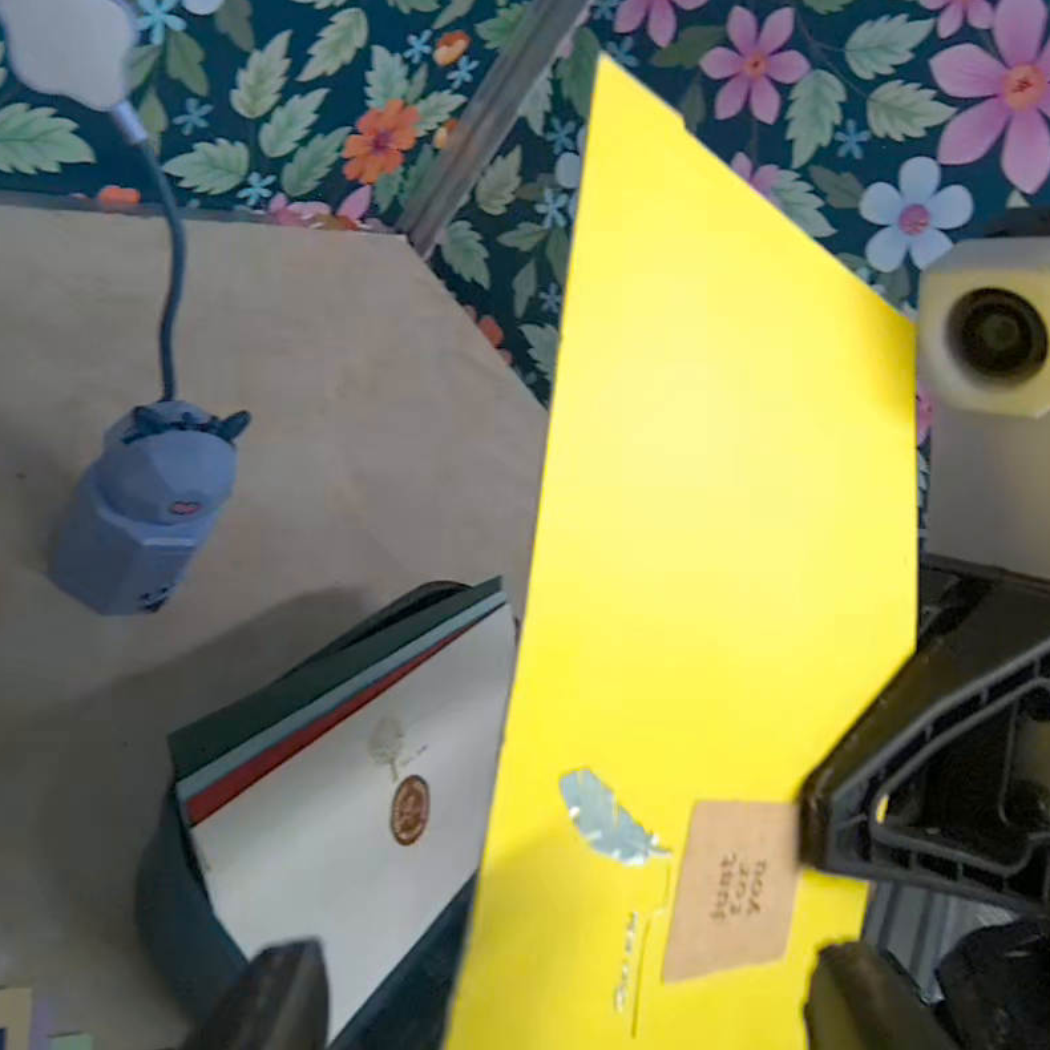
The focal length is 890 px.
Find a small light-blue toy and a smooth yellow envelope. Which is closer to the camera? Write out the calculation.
Small light-blue toy: at (157, 484), depth ≈ 39.0 cm
Smooth yellow envelope: at (723, 533), depth ≈ 14.8 cm
Comparison: 14.8 < 39.0
Closer to the camera: smooth yellow envelope
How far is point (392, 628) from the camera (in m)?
0.423
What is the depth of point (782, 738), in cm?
15.5
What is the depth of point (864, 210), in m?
0.776
